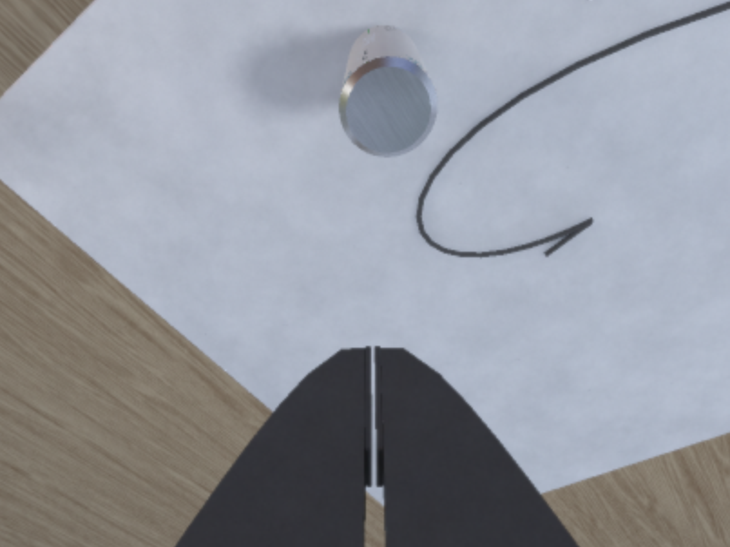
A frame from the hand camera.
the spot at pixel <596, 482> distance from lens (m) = 2.07
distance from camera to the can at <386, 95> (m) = 0.25
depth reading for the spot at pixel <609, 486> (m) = 2.09
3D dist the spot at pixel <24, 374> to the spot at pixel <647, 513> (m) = 2.69
